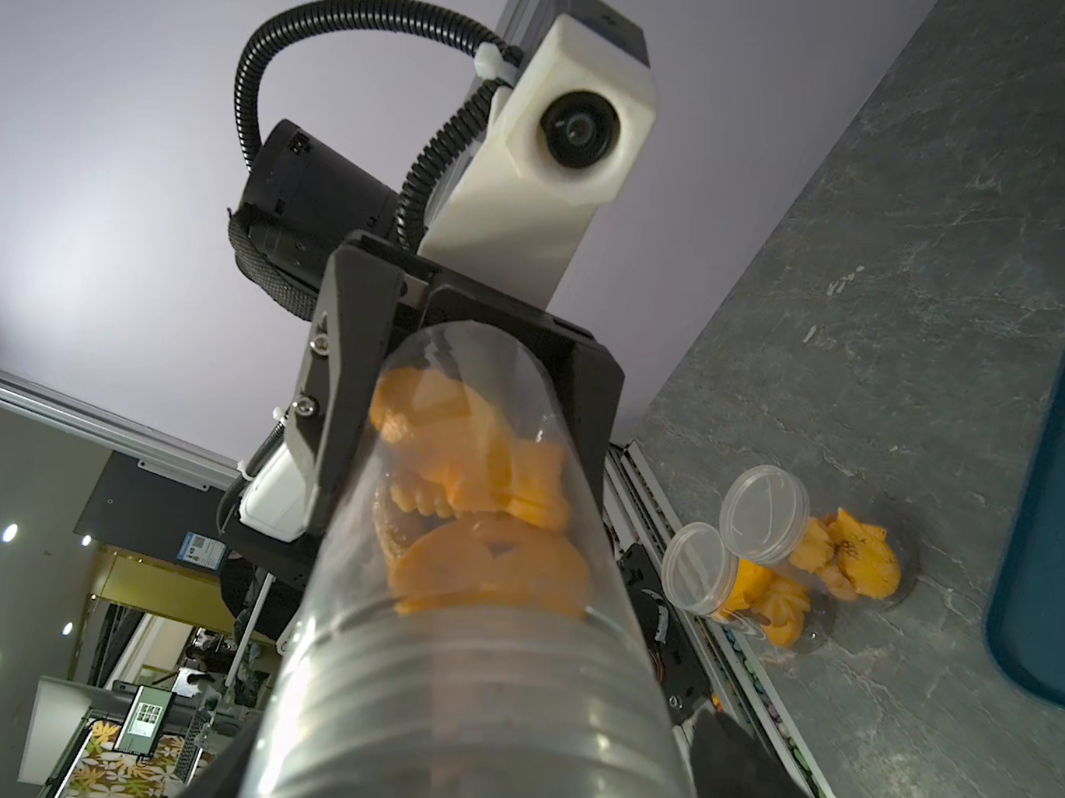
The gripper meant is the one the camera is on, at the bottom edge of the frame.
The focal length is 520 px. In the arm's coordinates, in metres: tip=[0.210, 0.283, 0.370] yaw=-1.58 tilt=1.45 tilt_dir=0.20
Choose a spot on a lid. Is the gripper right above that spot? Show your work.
Lid: at (765, 509)
Spot straight below the gripper: right of the image
Gap right in the image: about -0.046 m
Gap up in the image: about 0.212 m
Image right, in the arm's axes = (cos(yaw), sin(yaw)) = (cos(-1.58), sin(-1.58)) = (-0.009, -1.000)
Image up, in the arm's axes = (-sin(yaw), cos(yaw)) = (1.000, -0.009)
Move = gap right * image right + gap up * image up = -0.046 * (-0.009, -1.000) + 0.212 * (1.000, -0.009) = (0.212, 0.044) m
Goal = tip + move = (0.210, 0.283) + (0.212, 0.044) = (0.422, 0.327) m
Length of the move = sqrt(0.212^2 + 0.044^2) = 0.217 m
Lined up (within 0.02 m)? 0.217 >= 0.02, so no
